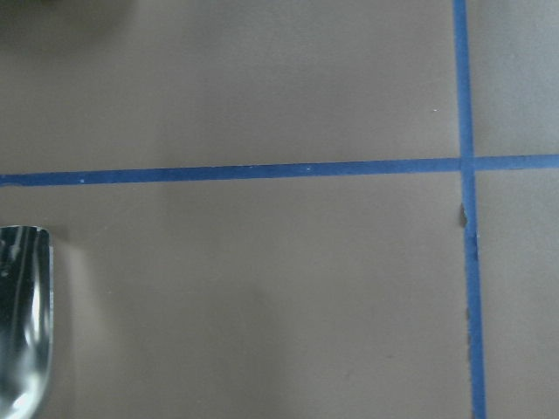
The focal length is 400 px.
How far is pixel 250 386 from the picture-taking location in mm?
295

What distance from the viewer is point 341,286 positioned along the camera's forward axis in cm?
29.8

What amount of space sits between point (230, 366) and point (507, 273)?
0.215 m

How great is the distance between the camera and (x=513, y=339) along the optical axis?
29.4 centimetres

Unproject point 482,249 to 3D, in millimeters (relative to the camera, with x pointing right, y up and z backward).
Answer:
(149, -30, -298)

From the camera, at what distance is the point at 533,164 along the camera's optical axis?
302 mm

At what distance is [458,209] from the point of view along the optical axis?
0.985 feet

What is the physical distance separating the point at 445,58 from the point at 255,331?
0.821 feet

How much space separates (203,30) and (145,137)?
0.094 meters

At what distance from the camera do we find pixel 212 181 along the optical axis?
30.4cm

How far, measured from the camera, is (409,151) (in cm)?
30.3

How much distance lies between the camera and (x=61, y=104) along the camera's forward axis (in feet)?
1.012

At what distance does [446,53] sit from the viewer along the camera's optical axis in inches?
12.09

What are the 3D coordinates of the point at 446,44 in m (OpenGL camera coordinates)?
(0.127, 0.125, -0.308)

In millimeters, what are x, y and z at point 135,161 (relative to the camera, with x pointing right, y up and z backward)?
(-109, 36, -305)

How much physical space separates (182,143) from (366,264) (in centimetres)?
16.5

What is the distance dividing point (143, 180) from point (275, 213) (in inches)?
4.04

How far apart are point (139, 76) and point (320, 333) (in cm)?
23.8
